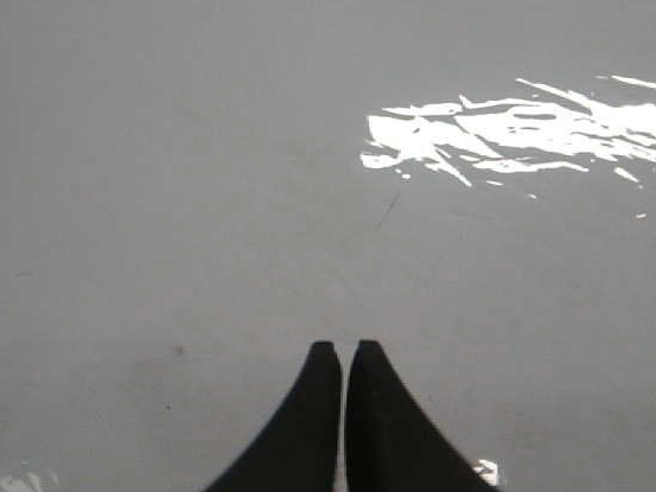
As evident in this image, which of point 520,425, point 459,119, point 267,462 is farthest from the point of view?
point 459,119

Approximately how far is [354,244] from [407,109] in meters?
0.06

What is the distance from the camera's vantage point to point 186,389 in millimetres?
178

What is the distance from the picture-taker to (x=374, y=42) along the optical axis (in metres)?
0.22

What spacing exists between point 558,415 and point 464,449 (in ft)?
0.10

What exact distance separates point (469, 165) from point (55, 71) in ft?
0.50

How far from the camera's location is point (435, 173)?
20.5cm

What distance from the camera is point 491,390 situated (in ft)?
0.58

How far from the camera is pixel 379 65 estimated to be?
21.9cm

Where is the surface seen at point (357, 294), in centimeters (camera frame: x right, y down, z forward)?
(0.9, 1.5, 18.5)

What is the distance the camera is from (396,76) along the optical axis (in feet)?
0.71

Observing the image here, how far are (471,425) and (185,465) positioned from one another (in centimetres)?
8.3

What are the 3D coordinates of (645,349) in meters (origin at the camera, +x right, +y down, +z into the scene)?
(0.097, 0.031, 0.178)

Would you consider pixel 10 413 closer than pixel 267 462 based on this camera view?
No

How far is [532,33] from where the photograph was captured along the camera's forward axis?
22.1 cm

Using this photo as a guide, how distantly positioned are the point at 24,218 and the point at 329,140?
0.10 m

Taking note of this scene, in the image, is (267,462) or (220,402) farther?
(220,402)

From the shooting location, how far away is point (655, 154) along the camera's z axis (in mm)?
204

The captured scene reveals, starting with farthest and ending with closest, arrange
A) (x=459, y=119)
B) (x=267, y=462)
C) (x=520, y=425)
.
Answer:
(x=459, y=119) > (x=520, y=425) > (x=267, y=462)

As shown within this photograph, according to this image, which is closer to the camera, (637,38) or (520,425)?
(520,425)

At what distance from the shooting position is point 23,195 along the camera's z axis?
0.652ft

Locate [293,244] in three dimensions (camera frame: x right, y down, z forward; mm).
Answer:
(-11, 0, 191)

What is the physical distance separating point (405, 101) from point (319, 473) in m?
0.17
